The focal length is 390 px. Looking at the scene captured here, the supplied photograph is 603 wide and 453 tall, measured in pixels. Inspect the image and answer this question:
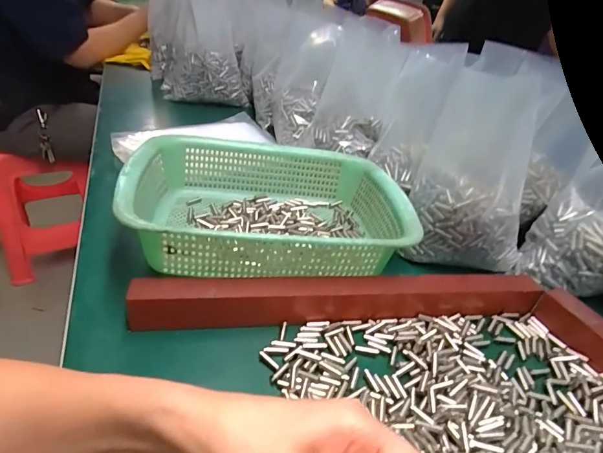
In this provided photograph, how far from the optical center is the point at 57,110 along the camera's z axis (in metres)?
1.046

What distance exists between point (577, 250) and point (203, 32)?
780 millimetres

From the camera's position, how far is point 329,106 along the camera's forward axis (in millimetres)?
582

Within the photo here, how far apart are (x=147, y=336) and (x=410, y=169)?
0.367 meters

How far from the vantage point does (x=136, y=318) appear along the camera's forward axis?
32.1cm

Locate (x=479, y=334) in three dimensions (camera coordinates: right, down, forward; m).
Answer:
(0.174, 0.105, 0.379)

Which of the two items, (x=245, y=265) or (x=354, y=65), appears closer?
(x=245, y=265)

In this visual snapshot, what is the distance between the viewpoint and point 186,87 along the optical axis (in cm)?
79.7

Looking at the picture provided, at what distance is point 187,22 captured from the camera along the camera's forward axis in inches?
31.48

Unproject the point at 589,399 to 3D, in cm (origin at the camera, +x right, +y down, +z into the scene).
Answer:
(24.3, 14.6, 32.8)

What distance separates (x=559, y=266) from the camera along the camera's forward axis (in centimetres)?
43.6

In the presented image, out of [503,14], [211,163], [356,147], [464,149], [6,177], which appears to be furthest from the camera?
[503,14]

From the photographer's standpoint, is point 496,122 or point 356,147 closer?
point 496,122

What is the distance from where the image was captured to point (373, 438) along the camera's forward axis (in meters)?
0.179

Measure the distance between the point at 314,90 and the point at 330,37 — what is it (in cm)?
10.2

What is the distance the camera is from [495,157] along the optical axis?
43.7 cm

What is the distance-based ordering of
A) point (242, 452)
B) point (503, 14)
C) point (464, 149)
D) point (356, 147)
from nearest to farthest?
point (242, 452) < point (464, 149) < point (356, 147) < point (503, 14)

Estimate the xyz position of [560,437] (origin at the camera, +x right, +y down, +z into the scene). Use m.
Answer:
(0.199, 0.162, 0.297)

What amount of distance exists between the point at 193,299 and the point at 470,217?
290 millimetres

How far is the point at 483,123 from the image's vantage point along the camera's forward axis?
425mm

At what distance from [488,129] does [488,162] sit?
0.038 metres

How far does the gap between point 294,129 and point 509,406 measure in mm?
519

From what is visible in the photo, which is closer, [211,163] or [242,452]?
[242,452]
